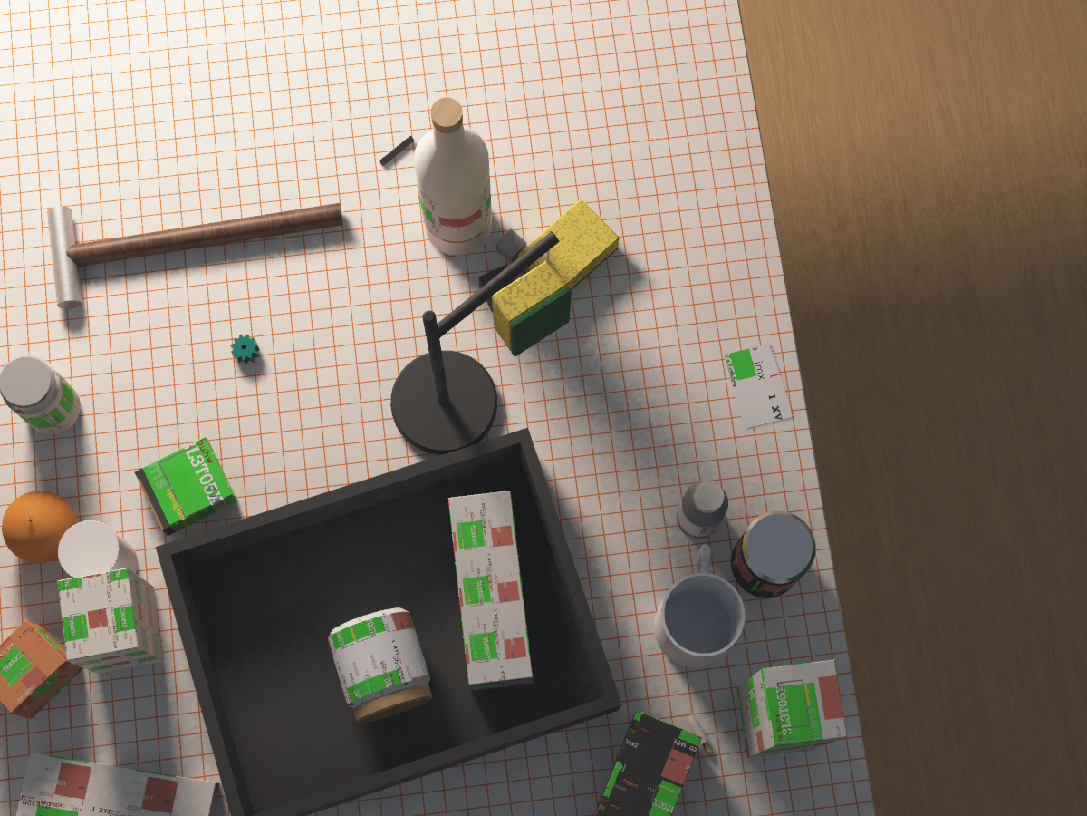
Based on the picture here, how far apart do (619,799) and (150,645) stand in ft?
1.629

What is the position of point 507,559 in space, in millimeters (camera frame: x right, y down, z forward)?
(-37, 155, 1783)

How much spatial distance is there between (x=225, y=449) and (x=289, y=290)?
0.625ft

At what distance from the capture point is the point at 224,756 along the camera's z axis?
1726 millimetres

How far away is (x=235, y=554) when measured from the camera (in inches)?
72.80

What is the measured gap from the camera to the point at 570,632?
72.15 inches

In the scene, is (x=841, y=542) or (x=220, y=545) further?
(x=841, y=542)

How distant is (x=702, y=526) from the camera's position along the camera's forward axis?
1.792m

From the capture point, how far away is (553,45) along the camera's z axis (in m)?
2.002

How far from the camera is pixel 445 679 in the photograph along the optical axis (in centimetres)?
181.9

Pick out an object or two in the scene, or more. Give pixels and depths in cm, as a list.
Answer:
- bottle [702,510]: 175.8 cm

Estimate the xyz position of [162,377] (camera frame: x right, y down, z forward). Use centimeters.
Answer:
(-41.5, -3.3, 190.0)

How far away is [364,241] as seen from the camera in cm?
194.1

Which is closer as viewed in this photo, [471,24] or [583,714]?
[583,714]

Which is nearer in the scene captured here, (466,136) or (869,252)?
(466,136)

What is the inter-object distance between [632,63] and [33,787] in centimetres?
102.1

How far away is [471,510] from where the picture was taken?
179.5 cm

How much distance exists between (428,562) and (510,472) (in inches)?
5.12
